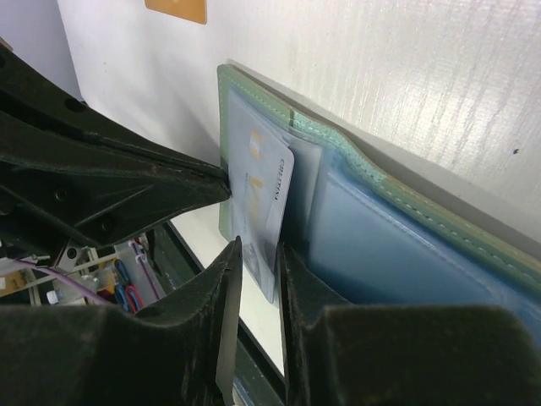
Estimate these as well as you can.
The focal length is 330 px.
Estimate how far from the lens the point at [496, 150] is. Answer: Approximately 2.8 in.
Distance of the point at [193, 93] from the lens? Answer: Approximately 7.5 in.
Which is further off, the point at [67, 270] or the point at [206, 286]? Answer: The point at [67, 270].
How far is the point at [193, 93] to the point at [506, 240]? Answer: Approximately 6.7 in.
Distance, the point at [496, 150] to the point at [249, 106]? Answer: Approximately 3.7 in.
